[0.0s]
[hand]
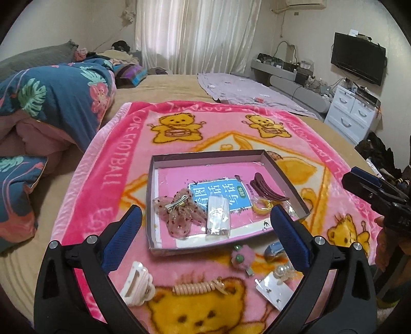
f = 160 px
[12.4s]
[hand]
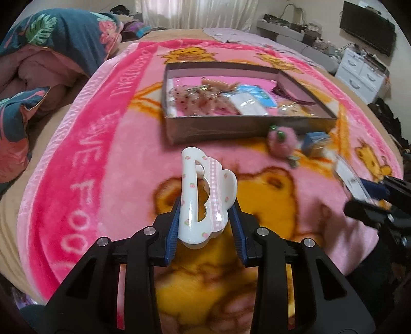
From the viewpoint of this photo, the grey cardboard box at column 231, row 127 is 7.2 inches away.
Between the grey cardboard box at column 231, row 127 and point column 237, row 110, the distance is 2.4 inches.
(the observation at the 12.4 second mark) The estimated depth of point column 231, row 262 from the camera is 4.4 inches.
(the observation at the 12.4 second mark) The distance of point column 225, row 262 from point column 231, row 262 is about 0.2 inches.
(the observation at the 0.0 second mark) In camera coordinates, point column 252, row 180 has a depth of 14.0 inches.
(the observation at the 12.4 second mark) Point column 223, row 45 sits 22.5 inches from the camera.
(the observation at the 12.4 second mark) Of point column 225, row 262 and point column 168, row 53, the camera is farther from point column 168, row 53.
